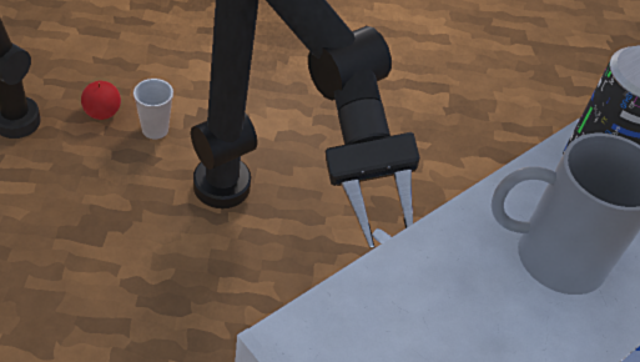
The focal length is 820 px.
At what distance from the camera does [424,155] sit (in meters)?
1.603

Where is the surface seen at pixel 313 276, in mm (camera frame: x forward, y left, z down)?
(1396, 11, 161)

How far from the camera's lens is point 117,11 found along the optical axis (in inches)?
69.76

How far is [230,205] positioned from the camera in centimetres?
145.6

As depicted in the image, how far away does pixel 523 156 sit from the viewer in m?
0.773

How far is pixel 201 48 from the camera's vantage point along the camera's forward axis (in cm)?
172.7

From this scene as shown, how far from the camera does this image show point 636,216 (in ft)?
1.981

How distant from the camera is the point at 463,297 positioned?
66.6cm

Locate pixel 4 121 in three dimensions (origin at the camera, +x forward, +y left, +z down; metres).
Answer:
(1.487, 0.588, -0.110)

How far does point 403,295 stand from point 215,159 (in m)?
0.741

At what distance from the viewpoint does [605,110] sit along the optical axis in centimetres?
69.4

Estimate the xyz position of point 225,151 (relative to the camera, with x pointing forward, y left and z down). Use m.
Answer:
(1.356, 0.157, -0.049)

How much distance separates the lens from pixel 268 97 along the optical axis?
1655 millimetres
